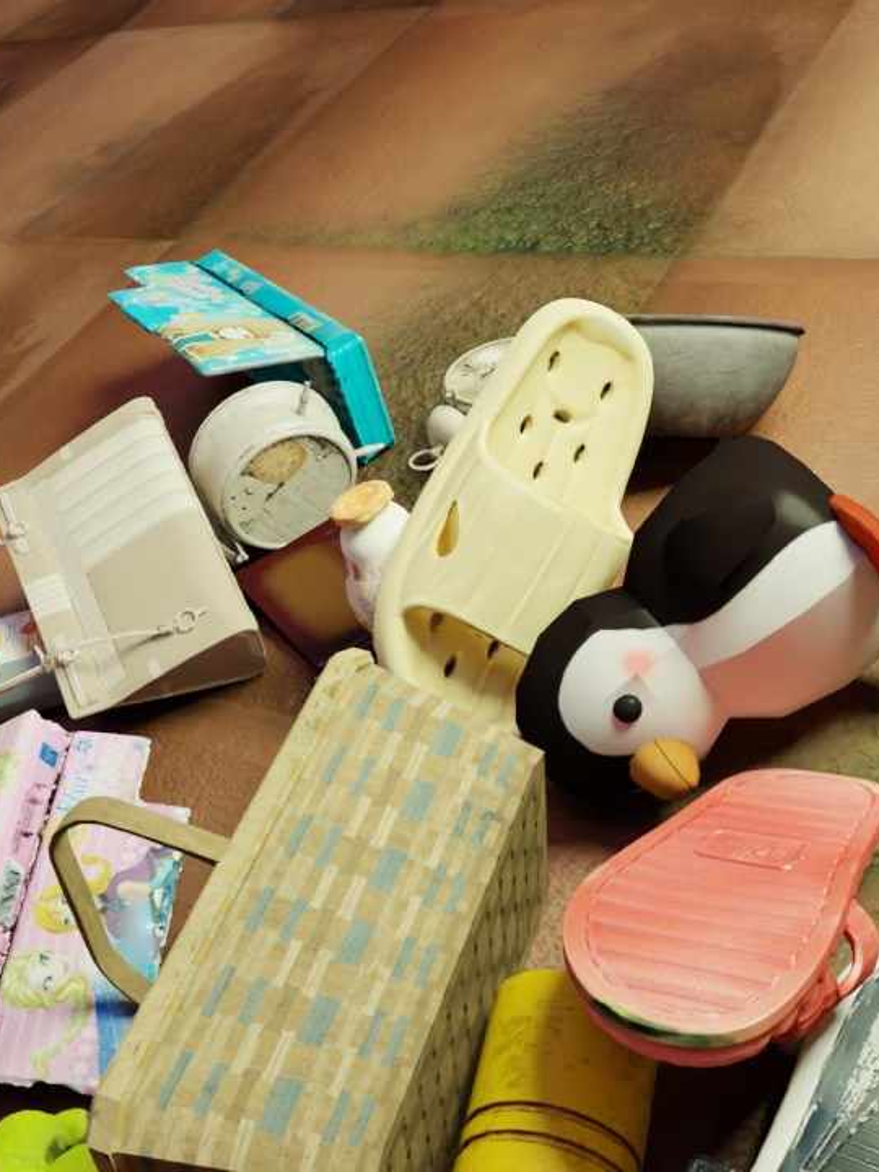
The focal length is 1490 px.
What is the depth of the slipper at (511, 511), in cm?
77.9
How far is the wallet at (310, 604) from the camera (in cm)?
91.2
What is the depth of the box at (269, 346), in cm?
105.5
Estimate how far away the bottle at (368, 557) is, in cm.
82.6
